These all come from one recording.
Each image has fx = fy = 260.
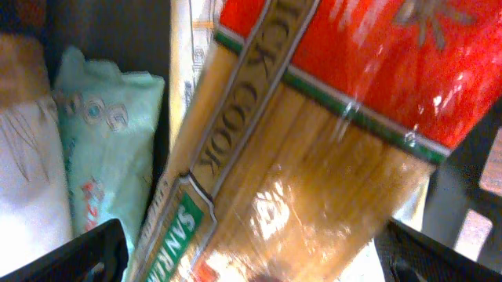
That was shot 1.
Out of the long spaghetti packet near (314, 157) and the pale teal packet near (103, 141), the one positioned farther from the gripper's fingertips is the pale teal packet.
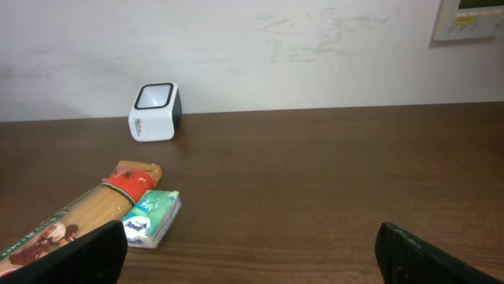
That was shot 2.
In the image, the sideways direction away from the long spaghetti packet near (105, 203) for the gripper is right.
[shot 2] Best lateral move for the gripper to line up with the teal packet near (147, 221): left.
